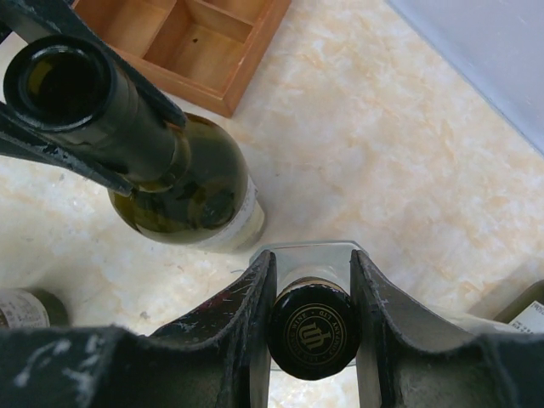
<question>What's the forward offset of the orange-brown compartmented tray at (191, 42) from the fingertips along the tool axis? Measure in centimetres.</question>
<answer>Roughly 32.5cm.</answer>
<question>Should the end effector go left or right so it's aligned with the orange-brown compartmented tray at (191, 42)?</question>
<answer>Left.</answer>
